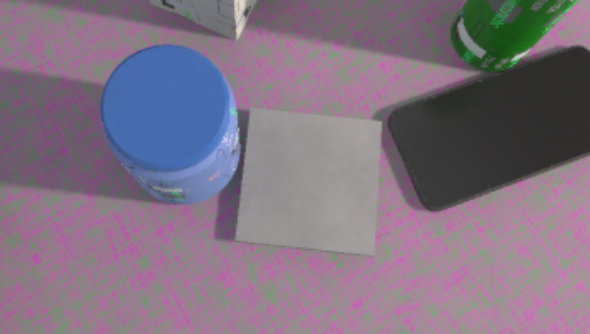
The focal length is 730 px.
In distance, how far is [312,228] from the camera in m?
0.47

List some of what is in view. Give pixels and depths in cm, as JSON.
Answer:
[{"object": "phone", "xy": [507, 128], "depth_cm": 49.6}]

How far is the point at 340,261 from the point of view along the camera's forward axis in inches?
18.95

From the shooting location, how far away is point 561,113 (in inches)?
19.68

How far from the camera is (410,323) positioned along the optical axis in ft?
1.56
